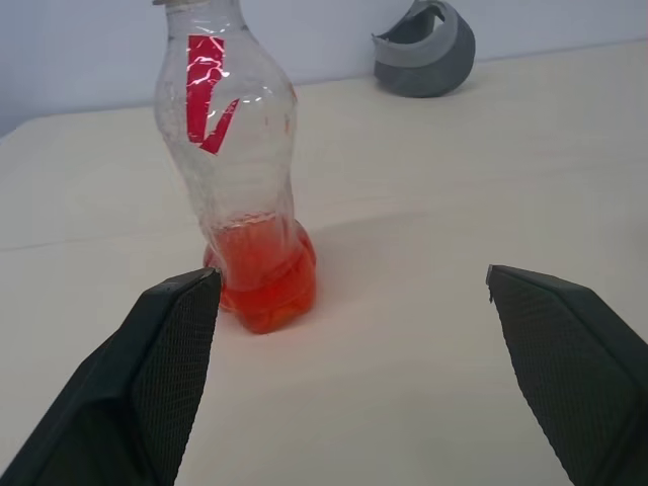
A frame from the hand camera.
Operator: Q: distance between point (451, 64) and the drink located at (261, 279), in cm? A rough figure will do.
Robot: 38 cm
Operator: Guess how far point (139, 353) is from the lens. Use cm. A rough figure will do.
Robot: 6 cm
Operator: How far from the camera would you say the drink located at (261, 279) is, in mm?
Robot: 194 mm
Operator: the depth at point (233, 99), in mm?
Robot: 146 mm
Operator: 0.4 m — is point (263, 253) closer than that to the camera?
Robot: yes
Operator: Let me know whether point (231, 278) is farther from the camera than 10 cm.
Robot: yes
